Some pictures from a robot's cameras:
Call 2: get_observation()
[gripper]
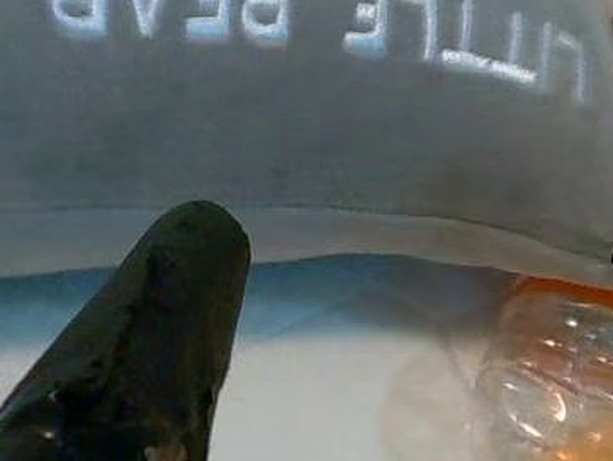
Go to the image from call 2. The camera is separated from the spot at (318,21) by 18 cm.
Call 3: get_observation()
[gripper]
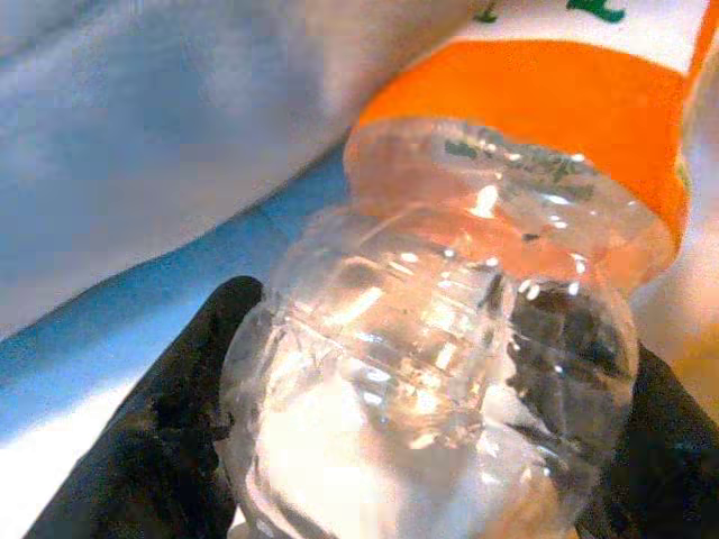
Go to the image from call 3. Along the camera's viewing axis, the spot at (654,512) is 6 cm out.
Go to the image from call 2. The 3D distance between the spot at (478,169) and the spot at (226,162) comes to 7 cm.
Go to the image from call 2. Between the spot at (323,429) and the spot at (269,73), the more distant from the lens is the spot at (323,429).
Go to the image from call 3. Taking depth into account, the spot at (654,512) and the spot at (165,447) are 7 cm apart.
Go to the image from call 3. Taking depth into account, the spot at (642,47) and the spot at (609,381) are 5 cm apart.
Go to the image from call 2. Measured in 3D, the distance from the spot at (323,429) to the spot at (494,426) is 6 cm.
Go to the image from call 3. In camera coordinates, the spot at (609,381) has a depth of 6 cm.
